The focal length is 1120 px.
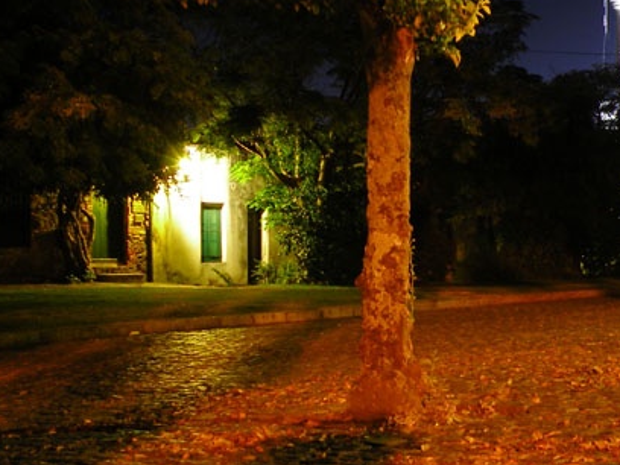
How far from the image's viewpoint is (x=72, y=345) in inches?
551

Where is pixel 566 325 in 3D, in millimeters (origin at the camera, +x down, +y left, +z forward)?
(1343, -3680, 15843)

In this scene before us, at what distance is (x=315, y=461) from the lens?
6364mm

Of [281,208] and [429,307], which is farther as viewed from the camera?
[281,208]

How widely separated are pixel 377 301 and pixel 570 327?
8.72m

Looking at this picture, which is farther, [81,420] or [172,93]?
[172,93]

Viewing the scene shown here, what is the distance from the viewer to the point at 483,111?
25.7m

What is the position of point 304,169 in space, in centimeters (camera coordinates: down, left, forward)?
(-156, 12, 2778)

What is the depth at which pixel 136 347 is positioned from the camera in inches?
542

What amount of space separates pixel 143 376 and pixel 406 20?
5.03m

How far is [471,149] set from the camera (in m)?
25.5

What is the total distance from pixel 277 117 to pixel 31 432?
720 inches

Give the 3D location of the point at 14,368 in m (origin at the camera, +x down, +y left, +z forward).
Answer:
(1.39, 3.00, 11.65)

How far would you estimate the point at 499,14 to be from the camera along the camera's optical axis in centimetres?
2641

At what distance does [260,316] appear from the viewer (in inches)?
691

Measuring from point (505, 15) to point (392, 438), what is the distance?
20.9 meters

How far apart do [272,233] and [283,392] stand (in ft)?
68.2

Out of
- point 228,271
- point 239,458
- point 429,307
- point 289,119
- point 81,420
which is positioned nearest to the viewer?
point 239,458

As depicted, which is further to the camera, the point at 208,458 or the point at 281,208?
the point at 281,208

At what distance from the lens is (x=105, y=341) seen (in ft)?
47.9

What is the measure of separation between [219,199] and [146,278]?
285cm

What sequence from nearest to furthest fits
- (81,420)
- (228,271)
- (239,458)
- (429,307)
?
1. (239,458)
2. (81,420)
3. (429,307)
4. (228,271)

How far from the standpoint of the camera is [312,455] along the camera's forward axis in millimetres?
6542
